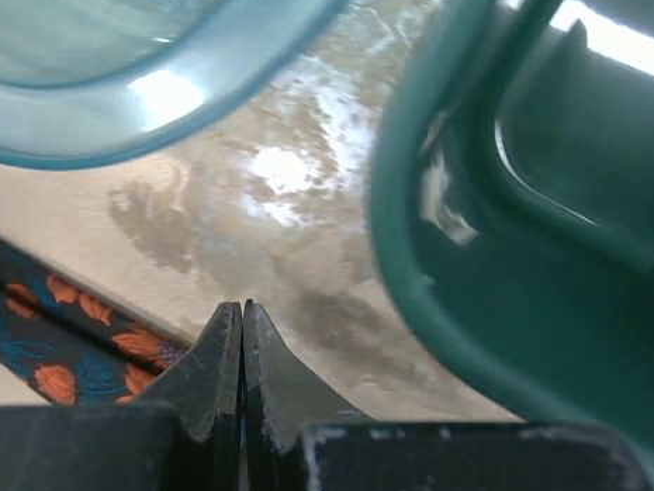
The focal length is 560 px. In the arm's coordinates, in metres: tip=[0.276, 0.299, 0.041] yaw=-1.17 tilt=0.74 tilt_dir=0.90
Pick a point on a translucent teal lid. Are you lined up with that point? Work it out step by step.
Translucent teal lid: at (47, 34)
Going straight down, the gripper lands at: (281, 282)
Offset right in the image ≈ -0.084 m
Offset up in the image ≈ 0.079 m
Image right, in the arm's axes = (cos(yaw), sin(yaw)) = (cos(-1.17), sin(-1.17)) = (0.390, -0.921)
Image up, in the arm's axes = (-sin(yaw), cos(yaw)) = (0.921, 0.390)
Move = offset right × image right + offset up × image up = -0.084 × (0.390, -0.921) + 0.079 × (0.921, 0.390) = (0.040, 0.108) m
New position = tip + move = (0.276, 0.299) + (0.040, 0.108) = (0.316, 0.407) m
Distance to move = √(0.040² + 0.108²) = 0.115 m
Lined up (within 0.02 m)? 0.115 ≥ 0.02, so no
